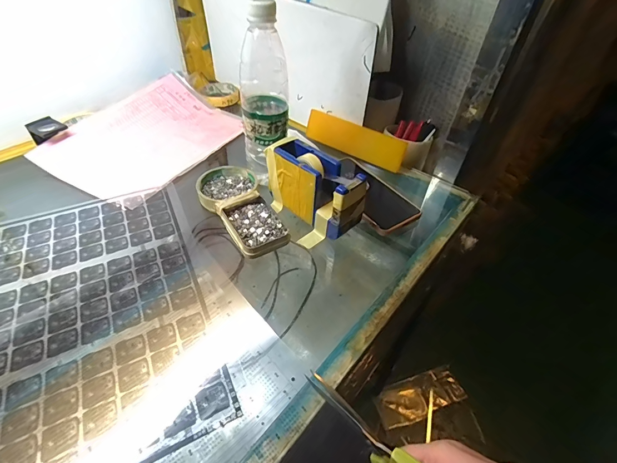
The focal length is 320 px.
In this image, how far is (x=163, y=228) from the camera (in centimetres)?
41.3

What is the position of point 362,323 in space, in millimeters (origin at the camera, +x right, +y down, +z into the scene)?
(56, 94, 328)

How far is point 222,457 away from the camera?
0.240 metres

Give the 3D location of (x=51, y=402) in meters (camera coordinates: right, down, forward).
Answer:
(-0.211, 0.140, 0.263)

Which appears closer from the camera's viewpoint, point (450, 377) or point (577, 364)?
point (450, 377)

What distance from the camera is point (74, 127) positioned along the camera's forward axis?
54.2 centimetres

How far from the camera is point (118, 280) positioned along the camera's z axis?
13.89 inches

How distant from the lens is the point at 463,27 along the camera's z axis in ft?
1.551

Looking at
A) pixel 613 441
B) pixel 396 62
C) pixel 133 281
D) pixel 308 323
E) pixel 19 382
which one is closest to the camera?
pixel 19 382

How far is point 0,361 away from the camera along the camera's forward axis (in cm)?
28.5

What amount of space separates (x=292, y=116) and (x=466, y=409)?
1056mm

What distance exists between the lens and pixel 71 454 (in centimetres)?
23.9

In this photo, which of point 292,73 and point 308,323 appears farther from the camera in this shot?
point 292,73

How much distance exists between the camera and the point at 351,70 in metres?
0.505

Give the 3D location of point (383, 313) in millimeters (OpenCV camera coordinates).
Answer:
(80, 87, 340)

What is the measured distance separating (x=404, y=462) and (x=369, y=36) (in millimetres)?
497

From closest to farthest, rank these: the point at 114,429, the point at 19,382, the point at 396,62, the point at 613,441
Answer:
the point at 114,429 → the point at 19,382 → the point at 396,62 → the point at 613,441

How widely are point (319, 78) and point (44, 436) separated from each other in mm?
574

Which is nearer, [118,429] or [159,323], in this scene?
[118,429]

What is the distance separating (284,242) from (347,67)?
1.025ft

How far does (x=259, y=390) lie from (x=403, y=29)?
59.6cm

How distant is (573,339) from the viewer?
4.139ft

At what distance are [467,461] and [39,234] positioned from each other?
1.669ft
